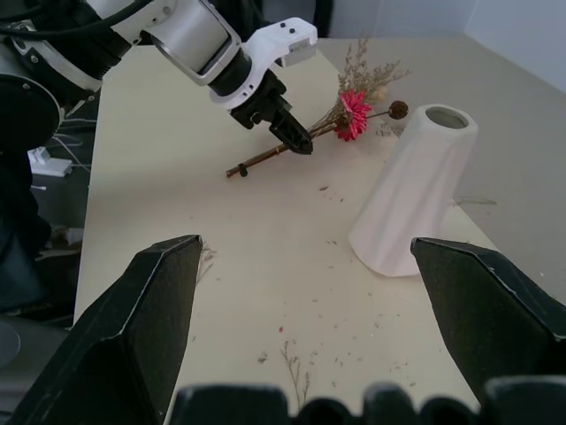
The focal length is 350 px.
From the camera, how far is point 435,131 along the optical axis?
0.23 meters

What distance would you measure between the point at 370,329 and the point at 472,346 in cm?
22.0

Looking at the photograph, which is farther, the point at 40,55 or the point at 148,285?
the point at 40,55

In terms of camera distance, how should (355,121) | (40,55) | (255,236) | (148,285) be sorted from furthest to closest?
1. (355,121)
2. (255,236)
3. (40,55)
4. (148,285)

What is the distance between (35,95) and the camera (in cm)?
26.0

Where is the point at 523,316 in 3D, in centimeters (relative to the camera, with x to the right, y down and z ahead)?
(4.3, 1.9, 6.2)

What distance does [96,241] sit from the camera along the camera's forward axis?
0.32 m

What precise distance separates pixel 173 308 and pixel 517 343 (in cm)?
6.9

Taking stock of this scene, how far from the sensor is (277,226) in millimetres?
352

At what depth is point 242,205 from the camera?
1.209ft

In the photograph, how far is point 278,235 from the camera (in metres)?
0.34

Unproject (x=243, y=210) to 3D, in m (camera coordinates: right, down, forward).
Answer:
(-0.037, -0.001, 0.364)

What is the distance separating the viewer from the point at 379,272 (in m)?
0.31

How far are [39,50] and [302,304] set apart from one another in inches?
10.84

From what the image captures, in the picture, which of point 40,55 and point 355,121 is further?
point 355,121

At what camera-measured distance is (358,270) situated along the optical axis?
12.69 inches

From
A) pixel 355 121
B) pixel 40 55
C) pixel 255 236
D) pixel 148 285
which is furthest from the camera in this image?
pixel 355 121

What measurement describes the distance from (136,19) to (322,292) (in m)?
0.26

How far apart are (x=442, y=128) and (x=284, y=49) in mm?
177

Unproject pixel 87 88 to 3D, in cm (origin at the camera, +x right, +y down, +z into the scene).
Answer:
(-15.6, -9.9, 28.1)

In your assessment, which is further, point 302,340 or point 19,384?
point 19,384

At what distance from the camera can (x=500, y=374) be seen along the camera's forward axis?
0.07 m

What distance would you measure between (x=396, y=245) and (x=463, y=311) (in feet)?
0.72
